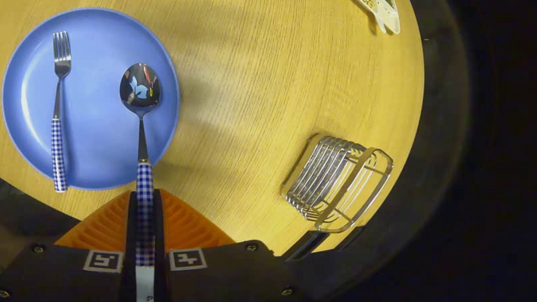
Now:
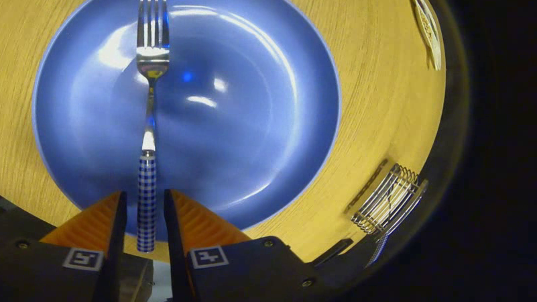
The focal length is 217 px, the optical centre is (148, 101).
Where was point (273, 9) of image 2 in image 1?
[122, 28]
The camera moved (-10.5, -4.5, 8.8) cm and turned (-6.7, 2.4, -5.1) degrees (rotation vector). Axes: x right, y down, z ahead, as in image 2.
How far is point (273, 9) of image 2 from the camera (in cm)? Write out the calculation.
Match in image 1: (122, 28)
Lens distortion: too large to triangulate
Depth by eye ≈ 10.8 cm
